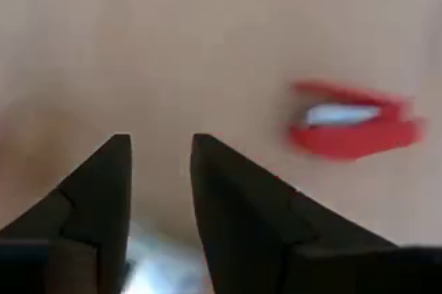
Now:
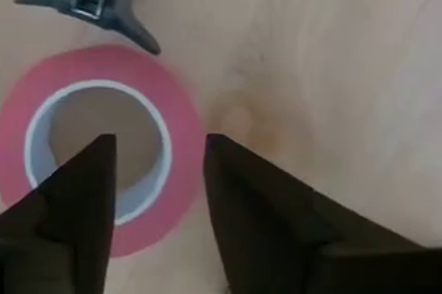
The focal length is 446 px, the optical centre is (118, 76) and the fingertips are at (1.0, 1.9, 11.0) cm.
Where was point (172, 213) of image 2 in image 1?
out of view
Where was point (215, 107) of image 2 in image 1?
[5, 120]
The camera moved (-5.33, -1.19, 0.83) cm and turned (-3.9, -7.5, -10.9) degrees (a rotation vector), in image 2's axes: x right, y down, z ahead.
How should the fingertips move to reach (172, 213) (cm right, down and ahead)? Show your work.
Same point in image 1: out of view, so can't triangulate
Estimated depth ≈ 12.9 cm
Right of the camera = (x - centre x) × depth / focal length = (172 - 118) × 12.9 / 446 = 1.6 cm
Down from the camera = (y - centre y) × depth / focal length = (213 - 76) × 12.9 / 446 = 4.0 cm
From the fingertips = (right, down, depth) - fingertips = (1.6, 4.0, 12.9) - (1.0, 1.9, 11.0) = (0.6, 2.1, 1.9) cm
Would closing now pinch that exact spot? no
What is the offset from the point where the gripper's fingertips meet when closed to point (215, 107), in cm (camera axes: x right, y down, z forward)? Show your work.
Same point in image 1: (5, 120)
Lens distortion: small
With the camera's turn undone = (5, 120) rotated by (3.9, 7.5, 10.9) degrees = (62, 73)
Parallax in x = 62 - 215 = -153 px
Pixels from centre = 62 - 118 = -56 px
Depth = (focal length × move right - pixels from centre × move ahead) / parallax = (446 × (-5.33) - (-56) × 0.83) / (-153) = (-2377.18 - (-46.48)) / (-153) = -2330.7 / (-153) = 15.2 cm
Right of the camera = (x - centre x) × depth / focal length = (215 - 118) × 15.2 / 446 = 3.3 cm
Down from the camera = (y - centre y) × depth / focal length = (107 - 76) × 15.2 / 446 = 1.1 cm
From the fingertips = (right, down, depth) - fingertips = (3.3, 1.1, 15.2) - (1.0, 1.9, 11.0) = (2.3, -0.8, 4.2) cm
Would closing now pinch that exact spot? no
